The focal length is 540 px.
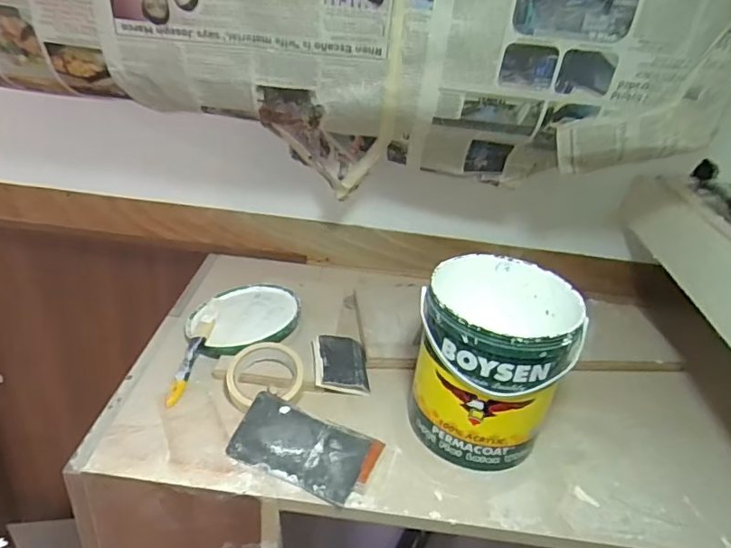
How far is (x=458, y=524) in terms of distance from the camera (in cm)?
57.6

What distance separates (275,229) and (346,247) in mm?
130

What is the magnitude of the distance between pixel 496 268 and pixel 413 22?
0.989 feet

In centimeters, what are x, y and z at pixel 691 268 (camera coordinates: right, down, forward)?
(38.4, -0.7, 65.3)

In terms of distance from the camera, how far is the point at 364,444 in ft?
2.035

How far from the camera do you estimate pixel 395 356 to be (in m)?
0.768

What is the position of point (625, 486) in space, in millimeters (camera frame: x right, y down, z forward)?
(301, 246, 637)

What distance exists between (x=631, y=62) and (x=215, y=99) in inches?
17.01

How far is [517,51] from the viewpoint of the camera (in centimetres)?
53.4

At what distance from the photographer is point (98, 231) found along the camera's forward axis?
1.004m

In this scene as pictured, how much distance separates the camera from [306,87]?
58.5cm

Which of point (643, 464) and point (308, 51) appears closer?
point (308, 51)

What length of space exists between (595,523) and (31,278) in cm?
117.9

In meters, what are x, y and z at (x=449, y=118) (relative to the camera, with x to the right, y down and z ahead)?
(0.092, -0.171, 0.599)

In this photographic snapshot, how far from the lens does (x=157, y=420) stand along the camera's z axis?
64.6cm

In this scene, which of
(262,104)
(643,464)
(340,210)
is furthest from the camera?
(340,210)

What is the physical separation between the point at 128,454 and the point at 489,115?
0.549 meters

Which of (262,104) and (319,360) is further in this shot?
(319,360)

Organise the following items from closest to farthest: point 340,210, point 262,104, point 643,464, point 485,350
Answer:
point 485,350 < point 262,104 < point 643,464 < point 340,210

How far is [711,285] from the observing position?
0.622 m

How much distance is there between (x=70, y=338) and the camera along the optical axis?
1241mm

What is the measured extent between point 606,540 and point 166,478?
0.474m

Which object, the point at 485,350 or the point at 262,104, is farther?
the point at 262,104
